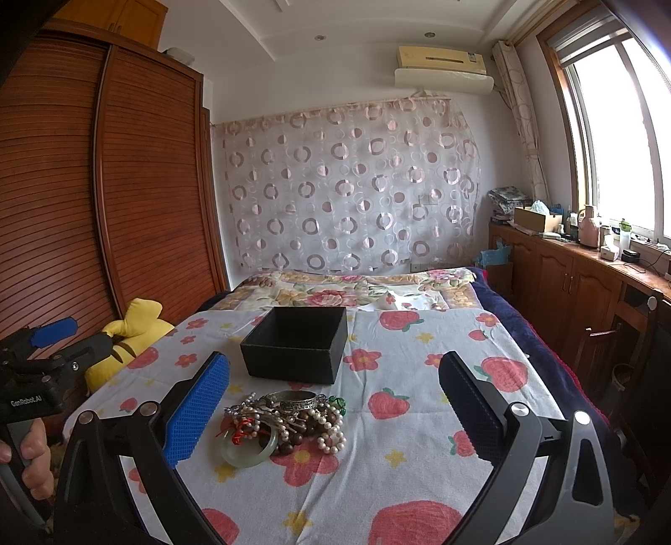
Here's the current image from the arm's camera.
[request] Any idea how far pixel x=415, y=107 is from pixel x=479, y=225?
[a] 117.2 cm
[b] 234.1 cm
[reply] a
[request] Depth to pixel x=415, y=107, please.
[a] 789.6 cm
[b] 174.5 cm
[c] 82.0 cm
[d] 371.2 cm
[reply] b
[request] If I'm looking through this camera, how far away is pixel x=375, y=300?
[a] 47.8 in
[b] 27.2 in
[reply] a
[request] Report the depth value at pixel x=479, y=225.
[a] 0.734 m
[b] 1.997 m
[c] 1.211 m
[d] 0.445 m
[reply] b
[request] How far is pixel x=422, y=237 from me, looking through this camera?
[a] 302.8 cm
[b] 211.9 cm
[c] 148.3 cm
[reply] b
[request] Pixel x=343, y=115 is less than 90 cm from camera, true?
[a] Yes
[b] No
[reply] b
